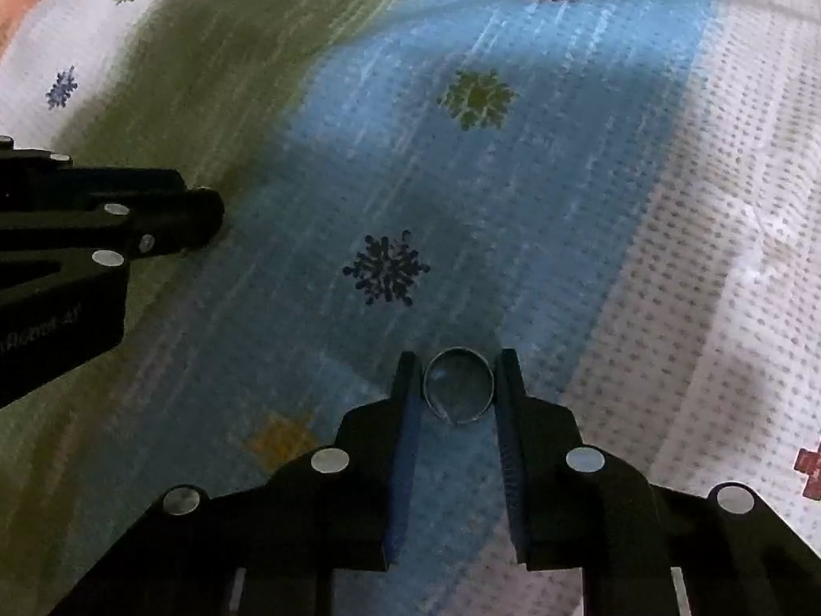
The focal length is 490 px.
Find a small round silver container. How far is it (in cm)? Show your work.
Position in the image: (457, 387)
Endpoints: (445, 350), (471, 422)
Size in pixels = sqrt((471 - 445)^2 + (422 - 350)^2) = 77 px
Actual size: about 2.0 cm
Depth = focal length * actual size / size in pixels = 490 * 2.0 / 77 = 12.7 cm
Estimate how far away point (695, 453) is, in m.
0.111
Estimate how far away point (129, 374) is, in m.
0.123
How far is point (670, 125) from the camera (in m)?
0.141
